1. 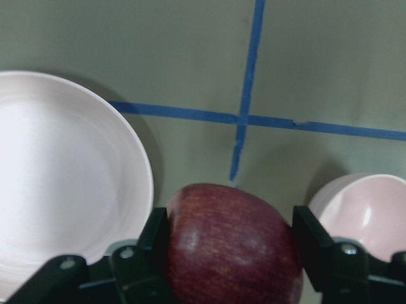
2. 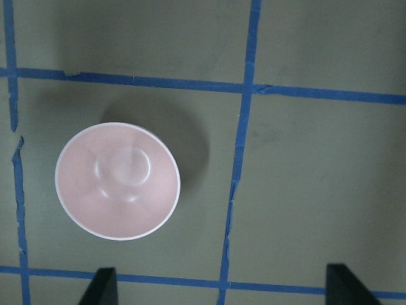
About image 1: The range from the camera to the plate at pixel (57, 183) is 265 millimetres.
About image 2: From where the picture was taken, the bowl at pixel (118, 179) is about 381 millimetres away.
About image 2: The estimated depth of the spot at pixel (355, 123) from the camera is 368 millimetres.
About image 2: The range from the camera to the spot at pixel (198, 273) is 418 millimetres.
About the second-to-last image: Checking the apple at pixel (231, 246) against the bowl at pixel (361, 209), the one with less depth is the apple.
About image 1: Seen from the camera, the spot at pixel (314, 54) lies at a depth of 292 millimetres.
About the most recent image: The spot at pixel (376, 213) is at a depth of 397 millimetres.
